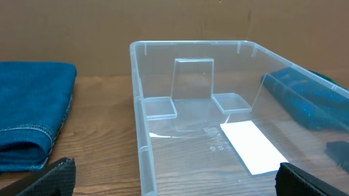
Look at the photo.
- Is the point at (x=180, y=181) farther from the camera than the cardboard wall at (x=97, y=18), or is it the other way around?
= cardboard wall at (x=97, y=18)
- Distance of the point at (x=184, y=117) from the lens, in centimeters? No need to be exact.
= 43
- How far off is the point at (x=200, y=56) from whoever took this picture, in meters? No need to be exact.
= 0.45
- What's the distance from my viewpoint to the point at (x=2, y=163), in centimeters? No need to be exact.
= 28
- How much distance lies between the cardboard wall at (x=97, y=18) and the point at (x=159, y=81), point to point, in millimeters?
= 238
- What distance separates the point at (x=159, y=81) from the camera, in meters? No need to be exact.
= 0.46
